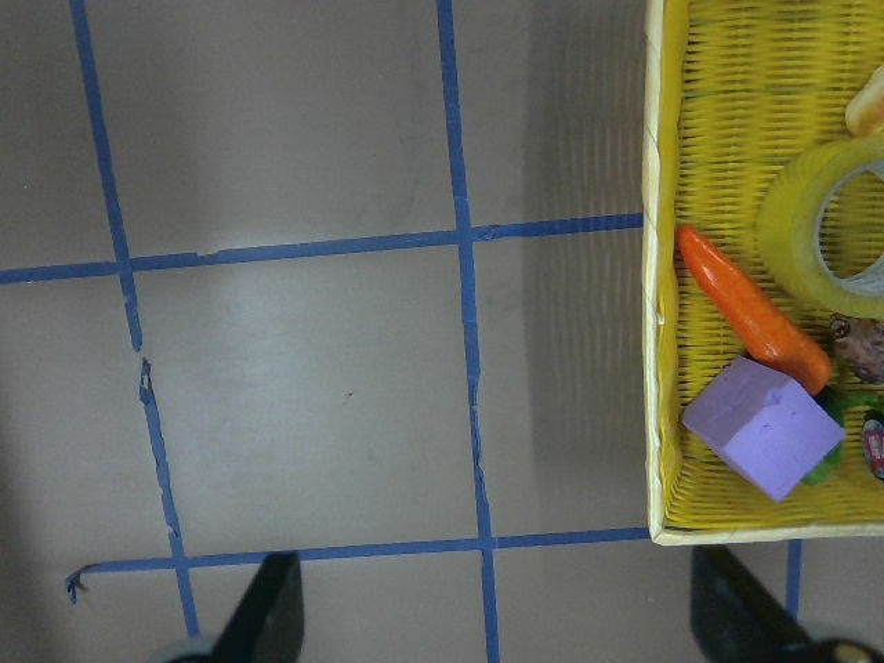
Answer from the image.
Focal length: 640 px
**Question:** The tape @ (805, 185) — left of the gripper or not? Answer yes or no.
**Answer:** No

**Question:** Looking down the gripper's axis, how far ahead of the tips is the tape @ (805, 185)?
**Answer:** Approximately 25.0 centimeters

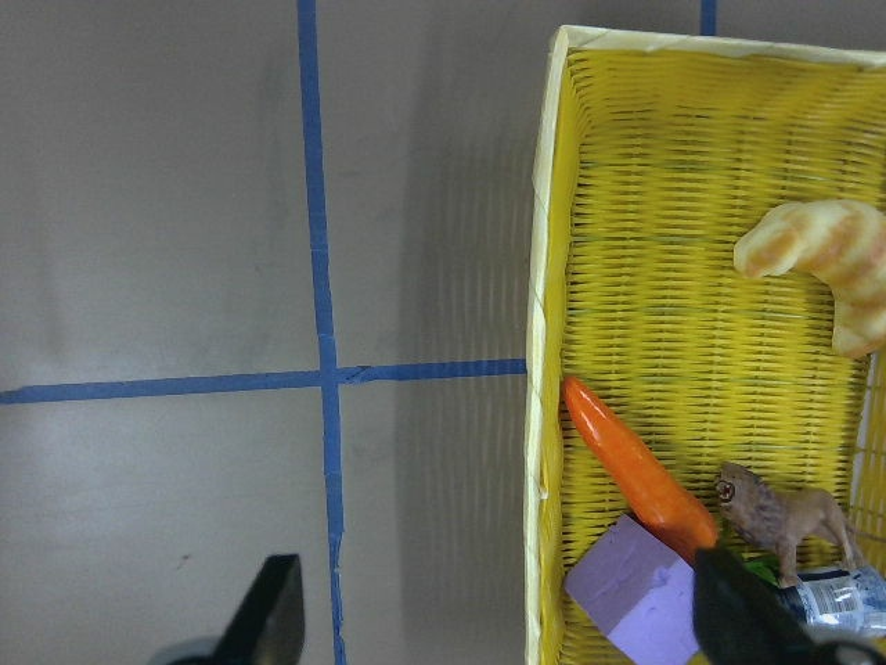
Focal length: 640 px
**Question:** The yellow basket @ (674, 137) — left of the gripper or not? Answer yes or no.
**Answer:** No

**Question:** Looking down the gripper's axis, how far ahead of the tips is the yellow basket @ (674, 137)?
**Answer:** Approximately 24.1 centimeters

